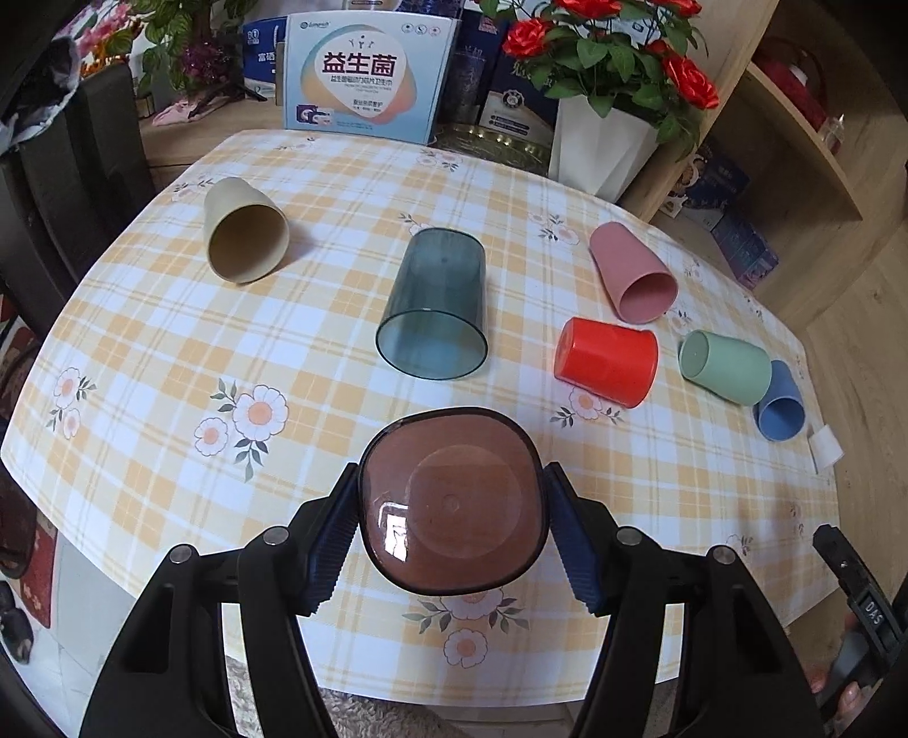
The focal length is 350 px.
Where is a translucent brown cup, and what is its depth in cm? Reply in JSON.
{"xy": [454, 502], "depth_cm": 10.5}
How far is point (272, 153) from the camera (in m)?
0.357
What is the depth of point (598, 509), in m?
0.086
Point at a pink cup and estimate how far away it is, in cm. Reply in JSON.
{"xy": [633, 272], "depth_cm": 28.1}
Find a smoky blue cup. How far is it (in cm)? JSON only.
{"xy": [433, 306], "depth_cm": 18.9}
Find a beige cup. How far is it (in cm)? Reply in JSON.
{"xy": [244, 239], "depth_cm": 24.8}
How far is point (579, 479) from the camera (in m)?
0.228
